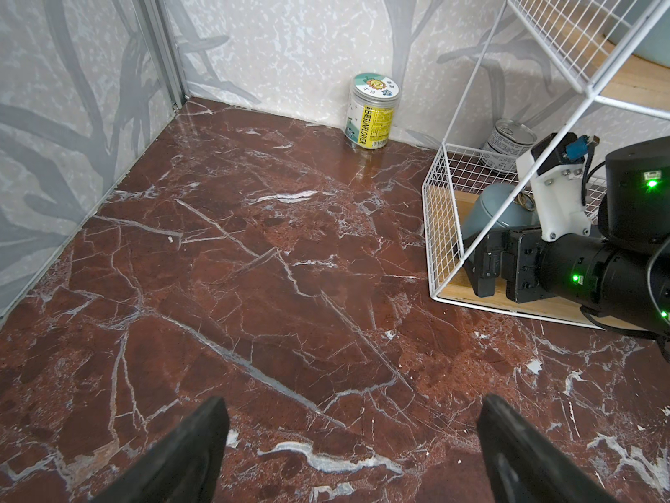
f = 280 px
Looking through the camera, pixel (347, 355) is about 299 millimetres away.
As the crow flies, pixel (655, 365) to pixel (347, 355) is 395 millimetres.
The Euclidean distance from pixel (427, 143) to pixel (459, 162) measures 80 millimetres.
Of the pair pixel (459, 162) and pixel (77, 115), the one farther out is pixel (459, 162).
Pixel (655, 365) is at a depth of 331 millimetres.
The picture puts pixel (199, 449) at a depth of 82 millimetres.
